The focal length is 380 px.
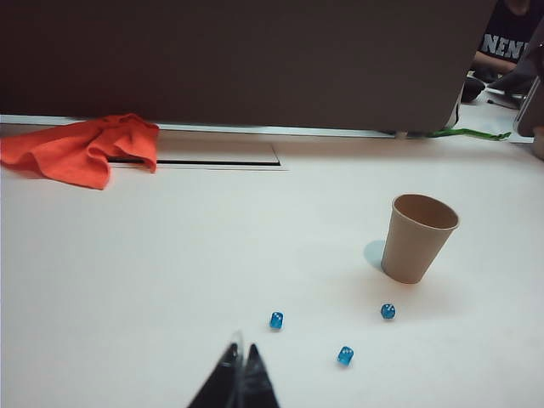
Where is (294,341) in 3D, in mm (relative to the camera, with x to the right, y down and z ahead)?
(15, 136, 387)

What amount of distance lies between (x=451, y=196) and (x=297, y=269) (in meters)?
0.37

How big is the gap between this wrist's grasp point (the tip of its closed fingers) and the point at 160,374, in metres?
0.28

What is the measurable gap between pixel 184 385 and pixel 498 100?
4.503 ft

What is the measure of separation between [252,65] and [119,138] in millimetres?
268

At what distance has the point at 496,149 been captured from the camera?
925 millimetres

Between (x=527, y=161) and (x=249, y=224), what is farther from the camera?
(x=527, y=161)

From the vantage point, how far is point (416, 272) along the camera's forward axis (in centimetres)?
47.2

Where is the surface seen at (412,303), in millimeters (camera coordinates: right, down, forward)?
(157, 115, 455)

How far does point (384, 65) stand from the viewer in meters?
0.77

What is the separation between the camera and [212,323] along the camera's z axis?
1.285 feet

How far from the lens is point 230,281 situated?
444 millimetres

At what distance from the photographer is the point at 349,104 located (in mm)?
800

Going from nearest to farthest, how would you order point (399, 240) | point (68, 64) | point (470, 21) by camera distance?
point (399, 240) < point (68, 64) < point (470, 21)

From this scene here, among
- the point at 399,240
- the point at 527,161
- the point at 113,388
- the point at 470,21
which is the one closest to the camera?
the point at 113,388

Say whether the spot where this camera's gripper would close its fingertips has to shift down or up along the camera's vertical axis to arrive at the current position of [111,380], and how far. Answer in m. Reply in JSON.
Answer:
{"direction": "down", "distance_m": 0.111}

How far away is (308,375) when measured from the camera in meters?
0.36

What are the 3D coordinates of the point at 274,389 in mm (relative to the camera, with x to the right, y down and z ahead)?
(-5, 163, 342)

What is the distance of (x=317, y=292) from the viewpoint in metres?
0.45

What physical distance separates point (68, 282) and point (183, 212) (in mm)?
175

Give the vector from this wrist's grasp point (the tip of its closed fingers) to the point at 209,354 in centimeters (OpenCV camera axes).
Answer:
(-5.6, 10.2, 26.8)

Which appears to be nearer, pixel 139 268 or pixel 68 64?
pixel 139 268

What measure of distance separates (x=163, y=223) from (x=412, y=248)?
0.32 meters

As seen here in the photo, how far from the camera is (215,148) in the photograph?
72.7cm

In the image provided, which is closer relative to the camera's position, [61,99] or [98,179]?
[98,179]

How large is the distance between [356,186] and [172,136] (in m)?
0.36

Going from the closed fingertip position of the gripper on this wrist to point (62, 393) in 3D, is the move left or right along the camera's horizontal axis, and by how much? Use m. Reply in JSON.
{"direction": "left", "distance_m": 0.167}
